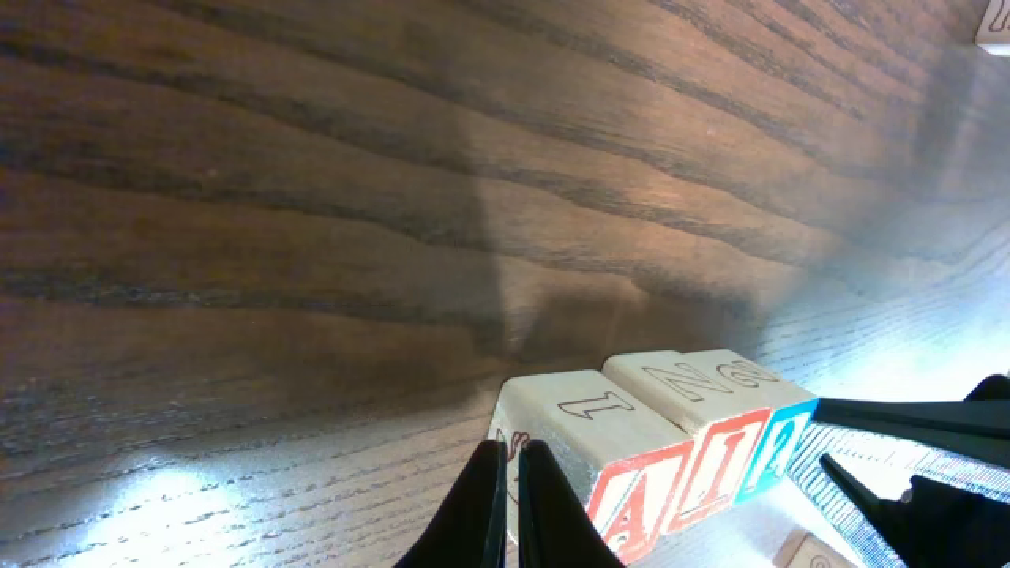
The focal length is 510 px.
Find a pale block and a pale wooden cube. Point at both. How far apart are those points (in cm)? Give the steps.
Pale block: pixel (706, 403), depth ≈ 11.2 cm
Pale wooden cube: pixel (774, 393), depth ≈ 12.9 cm
Difference in the image plane ≈ 2.4 cm
Depth difference = 12.9 − 11.2 = 1.7 cm
Straight-line distance = √(difference in the image plane² + depth difference²) = √(2.4² + 1.7²) = 2.9 cm
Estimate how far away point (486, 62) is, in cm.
7.9
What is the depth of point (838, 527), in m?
0.153
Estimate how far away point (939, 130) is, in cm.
20.2
